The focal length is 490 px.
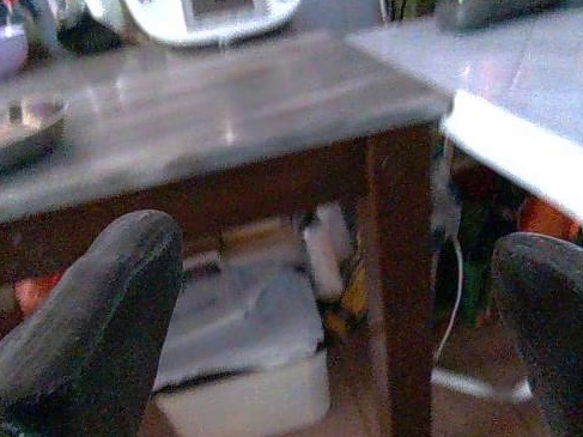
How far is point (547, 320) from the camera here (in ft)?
0.268

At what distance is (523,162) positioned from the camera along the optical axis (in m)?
0.330

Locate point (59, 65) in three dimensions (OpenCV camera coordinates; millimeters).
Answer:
(-389, -258, 815)

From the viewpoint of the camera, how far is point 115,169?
396 millimetres

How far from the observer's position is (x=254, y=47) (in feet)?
2.270

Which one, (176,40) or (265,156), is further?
(176,40)

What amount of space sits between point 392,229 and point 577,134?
20.6 cm

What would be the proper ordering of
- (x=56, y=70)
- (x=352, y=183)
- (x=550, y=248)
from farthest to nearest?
(x=56, y=70), (x=352, y=183), (x=550, y=248)

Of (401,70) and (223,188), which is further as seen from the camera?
(401,70)

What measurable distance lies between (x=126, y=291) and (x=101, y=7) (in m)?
0.937

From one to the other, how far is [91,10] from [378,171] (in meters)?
0.695

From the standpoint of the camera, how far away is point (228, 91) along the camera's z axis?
525mm

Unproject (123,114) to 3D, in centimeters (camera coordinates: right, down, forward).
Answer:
(-17.8, -11.1, 51.8)

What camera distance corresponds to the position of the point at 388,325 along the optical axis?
0.563 meters

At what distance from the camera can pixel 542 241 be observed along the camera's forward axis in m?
0.091

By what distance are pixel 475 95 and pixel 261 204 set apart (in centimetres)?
20.5

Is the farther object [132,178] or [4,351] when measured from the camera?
[132,178]

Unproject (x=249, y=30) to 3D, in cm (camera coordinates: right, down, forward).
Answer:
(-6.1, -27.6, 70.6)

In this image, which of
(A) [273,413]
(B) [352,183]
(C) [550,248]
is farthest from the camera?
(A) [273,413]

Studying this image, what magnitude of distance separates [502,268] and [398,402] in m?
0.607

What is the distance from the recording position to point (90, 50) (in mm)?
852

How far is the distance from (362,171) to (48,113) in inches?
12.18

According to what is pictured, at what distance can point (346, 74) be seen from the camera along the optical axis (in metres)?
0.502
